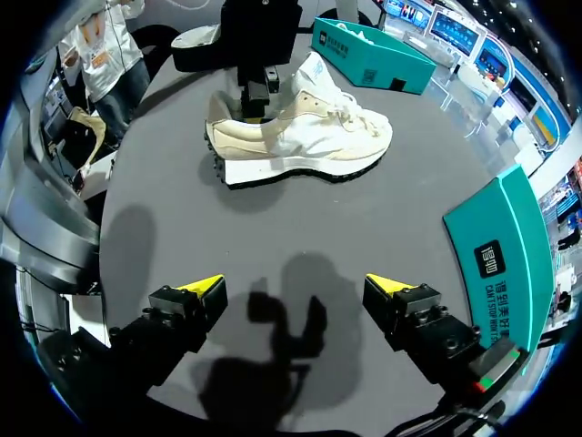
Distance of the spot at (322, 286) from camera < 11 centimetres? no
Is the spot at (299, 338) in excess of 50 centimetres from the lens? no
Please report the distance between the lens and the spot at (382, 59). Depth: 34.9 centimetres.
